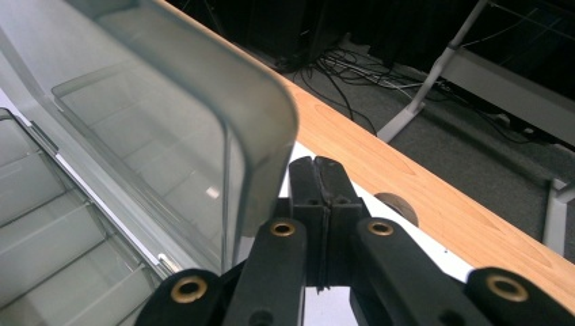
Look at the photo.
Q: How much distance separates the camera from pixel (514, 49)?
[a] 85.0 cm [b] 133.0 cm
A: [b]
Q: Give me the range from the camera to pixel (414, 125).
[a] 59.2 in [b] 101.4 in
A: [a]
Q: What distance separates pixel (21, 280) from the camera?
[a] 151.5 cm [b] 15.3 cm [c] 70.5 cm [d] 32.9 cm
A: [b]
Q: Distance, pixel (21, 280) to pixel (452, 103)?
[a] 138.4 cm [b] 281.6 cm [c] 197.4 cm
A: [c]
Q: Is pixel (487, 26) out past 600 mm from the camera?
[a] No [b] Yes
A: [b]
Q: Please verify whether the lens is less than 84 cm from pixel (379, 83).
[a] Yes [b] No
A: [b]
